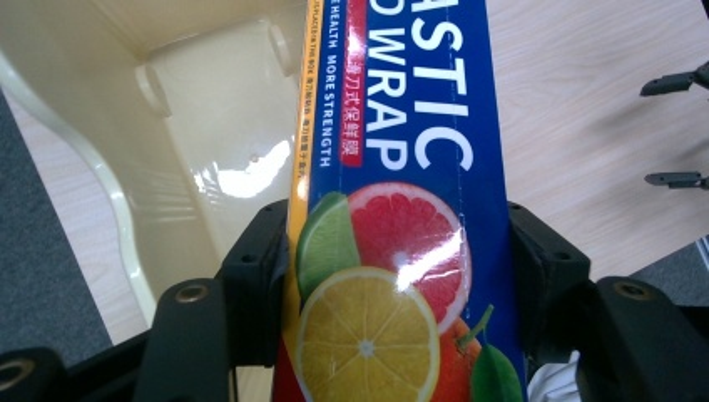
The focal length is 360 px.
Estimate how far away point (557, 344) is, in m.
0.08
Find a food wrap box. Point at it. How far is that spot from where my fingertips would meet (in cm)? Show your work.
Where the fingertips would meet: at (385, 225), depth ≈ 11.4 cm
Food wrap box: at (400, 314), depth ≈ 7.9 cm
Forward = object depth - fingertip depth = 7.9 - 11.4 = -3.5 cm
Right of the fingertips ≈ 0.0 cm
Down from the fingertips ≈ 1.7 cm
Distance = √(forward² + right² + down²) = √((-3.5)² + 0.0² + 1.7²) = 3.9 cm
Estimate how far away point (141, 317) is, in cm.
35.1
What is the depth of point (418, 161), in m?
0.09
